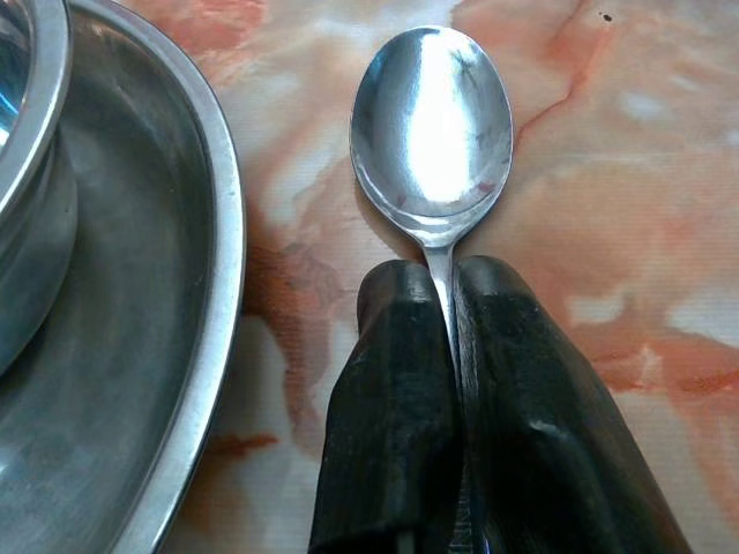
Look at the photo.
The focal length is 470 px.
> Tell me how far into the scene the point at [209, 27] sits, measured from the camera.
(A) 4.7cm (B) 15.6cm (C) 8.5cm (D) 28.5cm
(B)
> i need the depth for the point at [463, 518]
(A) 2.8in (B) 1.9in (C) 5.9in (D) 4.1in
(A)
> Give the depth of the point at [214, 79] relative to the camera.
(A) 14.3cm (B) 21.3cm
(A)
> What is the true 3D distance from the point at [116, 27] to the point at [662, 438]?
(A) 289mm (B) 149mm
(B)
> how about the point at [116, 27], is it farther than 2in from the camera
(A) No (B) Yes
(B)
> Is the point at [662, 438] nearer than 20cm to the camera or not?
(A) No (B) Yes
(B)
